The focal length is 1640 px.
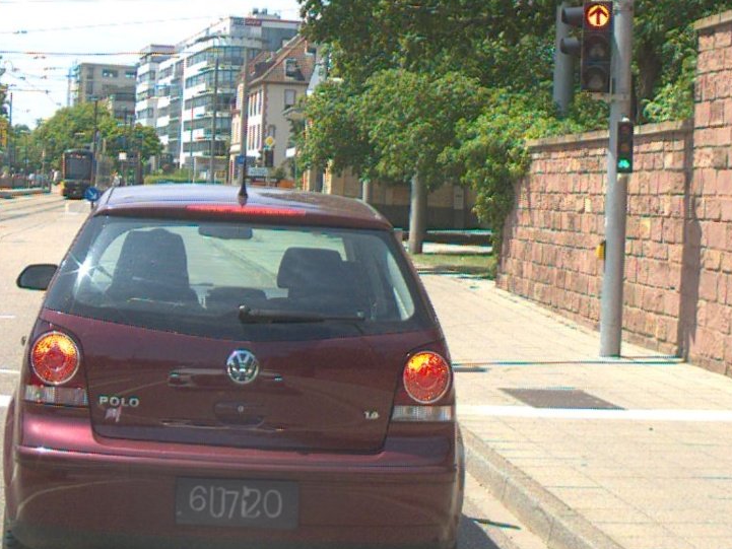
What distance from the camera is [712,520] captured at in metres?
7.49

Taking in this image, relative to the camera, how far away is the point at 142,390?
211 inches

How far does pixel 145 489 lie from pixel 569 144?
1526 centimetres

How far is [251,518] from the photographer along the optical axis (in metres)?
5.28

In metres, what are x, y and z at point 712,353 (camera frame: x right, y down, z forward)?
(2.97, 0.64, 14.52)

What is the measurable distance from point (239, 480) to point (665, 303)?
11.2m

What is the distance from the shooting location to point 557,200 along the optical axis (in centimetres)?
2062

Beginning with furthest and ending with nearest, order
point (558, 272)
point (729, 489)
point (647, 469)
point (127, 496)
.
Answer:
point (558, 272) → point (647, 469) → point (729, 489) → point (127, 496)

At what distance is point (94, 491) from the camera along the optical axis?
5304mm

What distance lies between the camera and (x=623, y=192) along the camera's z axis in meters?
17.7

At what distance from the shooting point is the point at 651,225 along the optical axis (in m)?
16.7

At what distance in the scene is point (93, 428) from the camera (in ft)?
17.7

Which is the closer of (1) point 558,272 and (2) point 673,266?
(2) point 673,266

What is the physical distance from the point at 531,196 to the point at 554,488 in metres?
14.1

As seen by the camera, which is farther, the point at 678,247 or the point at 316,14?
the point at 316,14

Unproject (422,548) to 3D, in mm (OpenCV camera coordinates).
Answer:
(180, 853, 5465)

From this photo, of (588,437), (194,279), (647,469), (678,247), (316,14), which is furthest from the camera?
(316,14)

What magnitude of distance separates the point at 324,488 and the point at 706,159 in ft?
33.2

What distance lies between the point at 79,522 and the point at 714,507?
134 inches

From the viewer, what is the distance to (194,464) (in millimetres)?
5282

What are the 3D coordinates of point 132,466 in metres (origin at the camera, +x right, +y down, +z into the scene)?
(-0.75, 0.59, 5.29)

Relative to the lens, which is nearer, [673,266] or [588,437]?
[588,437]

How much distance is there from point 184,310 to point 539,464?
9.19 ft
